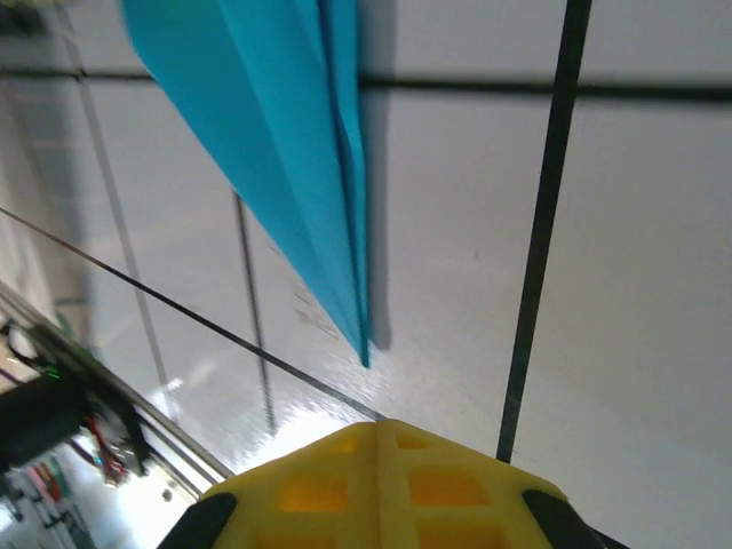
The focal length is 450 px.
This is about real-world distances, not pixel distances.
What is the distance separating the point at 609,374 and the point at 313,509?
0.213 feet

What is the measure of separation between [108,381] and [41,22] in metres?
0.248

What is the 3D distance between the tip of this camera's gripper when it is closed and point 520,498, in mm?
37

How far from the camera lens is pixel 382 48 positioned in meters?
0.098

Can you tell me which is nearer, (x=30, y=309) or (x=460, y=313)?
(x=460, y=313)

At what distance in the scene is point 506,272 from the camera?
3.91 inches

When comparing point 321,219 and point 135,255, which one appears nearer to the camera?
point 321,219

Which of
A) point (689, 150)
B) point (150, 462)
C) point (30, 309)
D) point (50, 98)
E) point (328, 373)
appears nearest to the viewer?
point (689, 150)

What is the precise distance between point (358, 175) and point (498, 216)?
1.43 inches

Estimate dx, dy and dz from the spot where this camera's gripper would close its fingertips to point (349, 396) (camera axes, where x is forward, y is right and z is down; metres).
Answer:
(0.060, -0.008, 0.005)

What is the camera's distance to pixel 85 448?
0.421 metres

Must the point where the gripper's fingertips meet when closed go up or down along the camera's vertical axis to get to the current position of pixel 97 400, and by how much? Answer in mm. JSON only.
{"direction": "down", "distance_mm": 60}

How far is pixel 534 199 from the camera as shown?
8.9 centimetres

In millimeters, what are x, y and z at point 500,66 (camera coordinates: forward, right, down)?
(84, 25, -40)

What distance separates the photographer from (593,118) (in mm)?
78

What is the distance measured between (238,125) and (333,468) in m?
0.105

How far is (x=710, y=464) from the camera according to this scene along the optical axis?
0.086 meters

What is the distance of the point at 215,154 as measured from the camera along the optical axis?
0.146 meters

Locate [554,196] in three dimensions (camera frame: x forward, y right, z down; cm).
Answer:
(8.7, 3.6, -1.6)

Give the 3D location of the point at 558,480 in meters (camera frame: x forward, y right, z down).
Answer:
(0.110, 0.048, 0.050)

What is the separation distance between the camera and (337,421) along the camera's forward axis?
0.163 m

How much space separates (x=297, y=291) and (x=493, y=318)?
0.068 metres

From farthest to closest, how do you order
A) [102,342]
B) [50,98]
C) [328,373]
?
[102,342] → [50,98] → [328,373]

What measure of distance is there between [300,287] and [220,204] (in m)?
0.044

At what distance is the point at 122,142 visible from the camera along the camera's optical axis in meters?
0.189

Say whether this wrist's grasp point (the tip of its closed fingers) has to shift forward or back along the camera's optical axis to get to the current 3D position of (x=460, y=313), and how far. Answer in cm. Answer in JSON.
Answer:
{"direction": "forward", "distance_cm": 1.8}

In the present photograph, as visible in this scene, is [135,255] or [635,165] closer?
[635,165]
